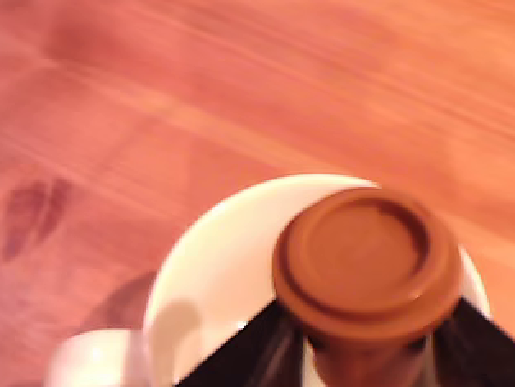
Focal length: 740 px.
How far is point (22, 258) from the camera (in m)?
0.267
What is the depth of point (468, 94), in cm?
32.3
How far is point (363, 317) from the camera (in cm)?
10.6
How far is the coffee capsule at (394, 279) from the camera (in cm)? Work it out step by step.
True size ≈ 2.6 cm
Endpoints: (304, 330), (456, 246)
Size in pixels = √((456 - 304)² + (330 - 246)²) = 174 px
Depth = focal length × true size / size in pixels = 740 × 2.6 / 174 = 11.1 cm
